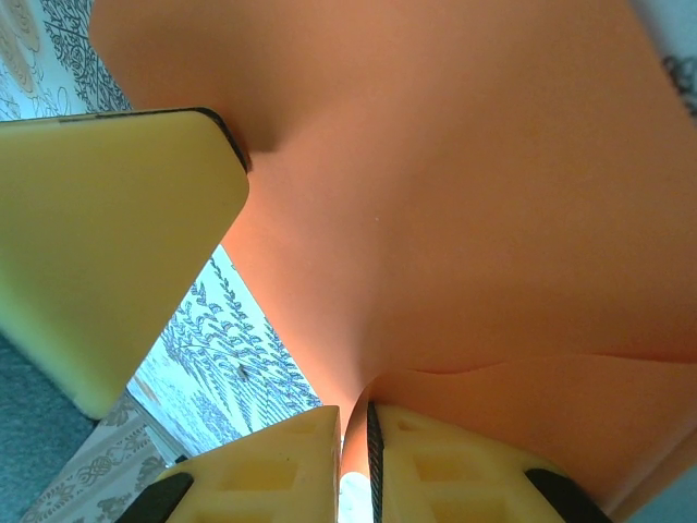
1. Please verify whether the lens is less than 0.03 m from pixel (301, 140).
no
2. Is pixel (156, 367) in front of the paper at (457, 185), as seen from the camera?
no
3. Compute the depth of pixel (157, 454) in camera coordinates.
around 0.665 m
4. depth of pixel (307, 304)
around 0.096 m
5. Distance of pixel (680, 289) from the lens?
around 0.041 m
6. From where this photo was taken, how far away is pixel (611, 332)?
around 0.049 m
